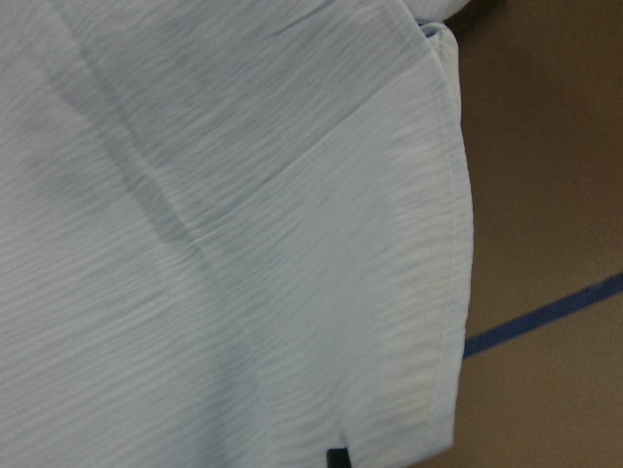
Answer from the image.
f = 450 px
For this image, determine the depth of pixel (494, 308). 9.5 in
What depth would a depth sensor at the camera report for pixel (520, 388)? 9.8 in
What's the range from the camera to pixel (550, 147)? 8.9 in
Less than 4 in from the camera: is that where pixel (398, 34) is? No
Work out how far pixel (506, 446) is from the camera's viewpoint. 10.0 in
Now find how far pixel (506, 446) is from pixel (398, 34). 9.1 in
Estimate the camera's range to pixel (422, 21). 8.8 in
